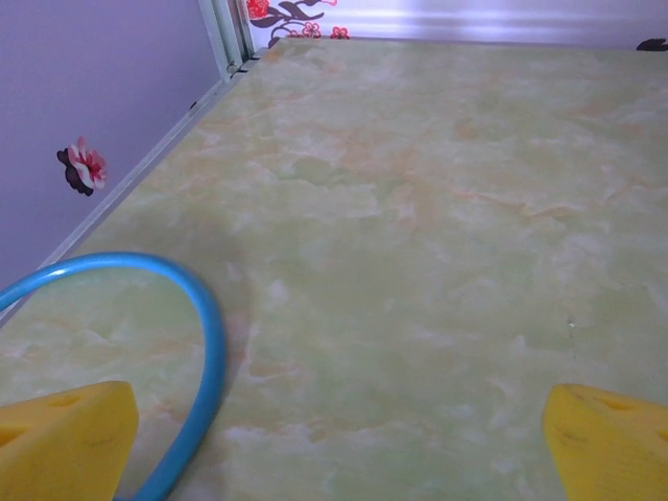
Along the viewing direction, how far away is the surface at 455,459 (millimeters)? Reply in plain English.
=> The estimated depth of the surface at 455,459 from the camera is 149 mm.
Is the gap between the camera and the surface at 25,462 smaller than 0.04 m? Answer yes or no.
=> No
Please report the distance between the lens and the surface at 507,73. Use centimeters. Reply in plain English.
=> The surface at 507,73 has a depth from the camera of 33.7 cm.
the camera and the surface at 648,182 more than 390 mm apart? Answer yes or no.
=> No
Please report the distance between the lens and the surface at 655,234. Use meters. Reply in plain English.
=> The surface at 655,234 sits 0.211 m from the camera.
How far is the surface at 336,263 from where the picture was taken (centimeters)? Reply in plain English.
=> The estimated depth of the surface at 336,263 from the camera is 21.7 cm.
